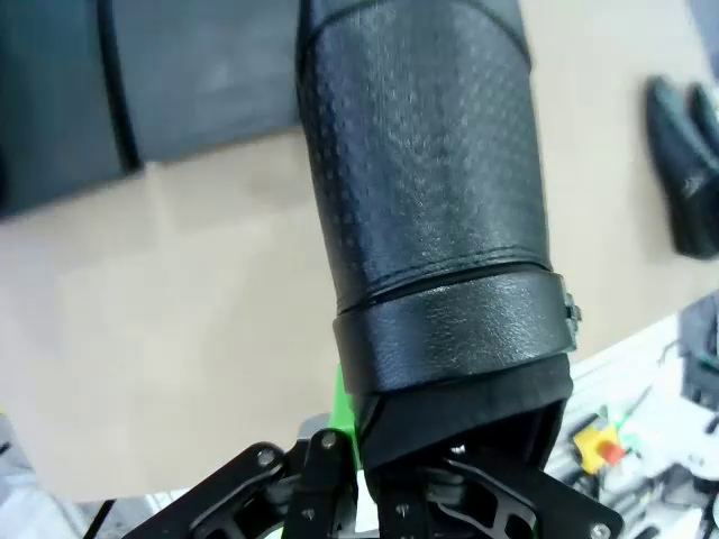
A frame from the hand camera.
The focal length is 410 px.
Between pixel 449,131 and pixel 240,210, the lens is nearest to pixel 449,131.
The stand near 169,90 appears at a camera distance of 281mm.
The scene depth at pixel 78,23 is 233mm.
For pixel 83,45 versus pixel 626,81, the deeper object is pixel 626,81.
Pixel 143,439 lies at roughly 382mm from the camera.
The z-distance from the camera to pixel 114,55 is 260mm.
